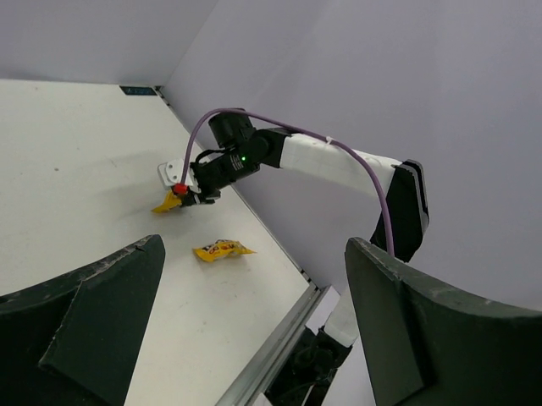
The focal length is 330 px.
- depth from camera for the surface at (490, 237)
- About 680 millimeters.
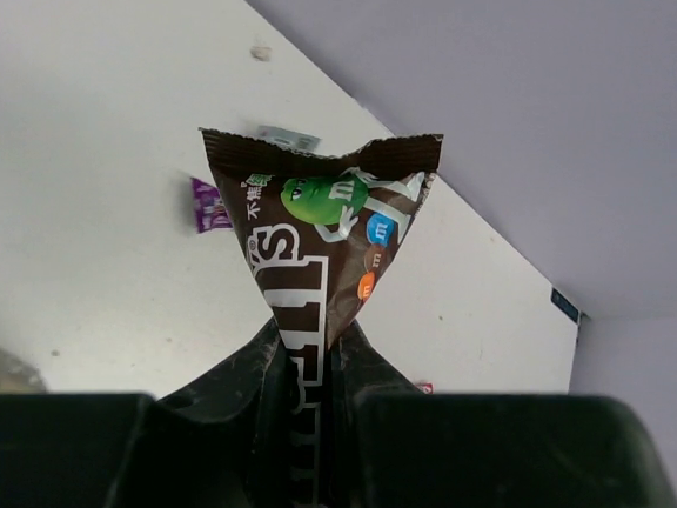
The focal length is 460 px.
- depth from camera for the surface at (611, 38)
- About 501 millimeters.
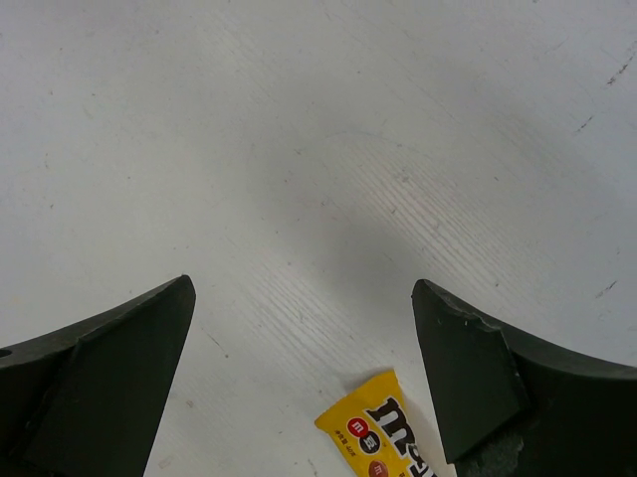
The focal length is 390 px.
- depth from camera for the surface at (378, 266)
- About 265 millimeters.
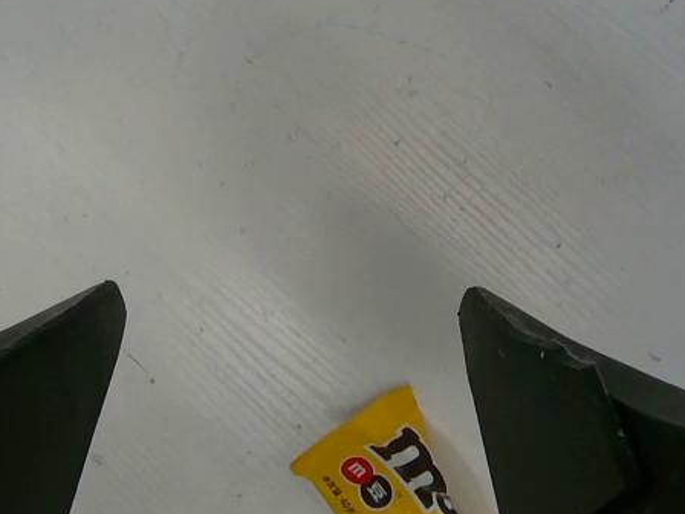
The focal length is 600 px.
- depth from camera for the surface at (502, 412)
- About 121 millimeters.
